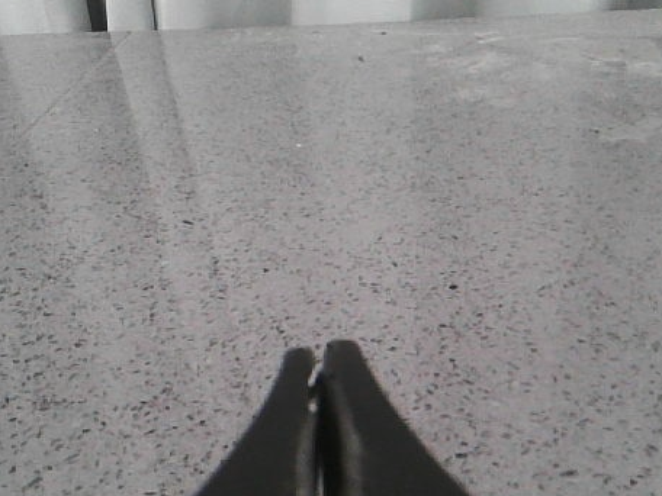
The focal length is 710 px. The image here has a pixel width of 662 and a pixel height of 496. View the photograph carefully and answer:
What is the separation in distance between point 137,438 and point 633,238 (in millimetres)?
211

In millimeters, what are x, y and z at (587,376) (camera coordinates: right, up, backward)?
(81, -40, -231)

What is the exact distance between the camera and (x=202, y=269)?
293 mm

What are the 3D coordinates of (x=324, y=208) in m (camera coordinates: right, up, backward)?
(-0.003, 0.019, -0.335)

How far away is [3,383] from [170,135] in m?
0.21

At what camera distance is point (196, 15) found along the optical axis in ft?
2.09

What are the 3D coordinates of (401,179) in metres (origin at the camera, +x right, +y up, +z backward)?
(0.035, 0.035, -0.358)

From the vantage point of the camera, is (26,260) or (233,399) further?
(26,260)

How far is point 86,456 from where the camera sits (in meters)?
0.21

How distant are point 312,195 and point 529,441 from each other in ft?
0.57

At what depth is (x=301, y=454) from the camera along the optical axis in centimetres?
8.4

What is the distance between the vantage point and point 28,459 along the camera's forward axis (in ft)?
0.69

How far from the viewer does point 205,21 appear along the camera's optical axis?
64.1cm

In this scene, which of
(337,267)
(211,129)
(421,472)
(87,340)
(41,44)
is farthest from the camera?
(41,44)

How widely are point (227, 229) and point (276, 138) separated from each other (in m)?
0.11

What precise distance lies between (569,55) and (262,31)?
26.3 centimetres

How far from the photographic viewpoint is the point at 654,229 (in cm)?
30.6

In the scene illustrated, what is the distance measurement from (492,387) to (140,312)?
130mm

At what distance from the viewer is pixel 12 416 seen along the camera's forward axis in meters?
0.23

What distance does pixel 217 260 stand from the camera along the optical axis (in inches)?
11.75

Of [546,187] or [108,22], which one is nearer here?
[546,187]

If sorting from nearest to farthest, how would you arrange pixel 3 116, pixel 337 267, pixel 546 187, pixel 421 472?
1. pixel 421 472
2. pixel 337 267
3. pixel 546 187
4. pixel 3 116
